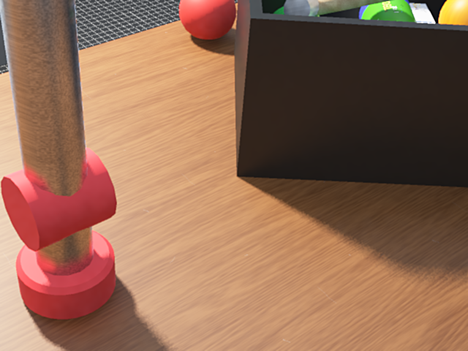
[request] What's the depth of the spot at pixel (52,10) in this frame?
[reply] 41.3 cm
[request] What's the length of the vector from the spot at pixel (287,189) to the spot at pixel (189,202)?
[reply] 9.8 cm
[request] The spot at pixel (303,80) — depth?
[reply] 64.1 cm
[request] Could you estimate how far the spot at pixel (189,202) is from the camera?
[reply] 67.3 cm
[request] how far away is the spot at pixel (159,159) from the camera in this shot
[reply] 72.2 cm
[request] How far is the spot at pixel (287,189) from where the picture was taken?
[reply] 69.8 cm
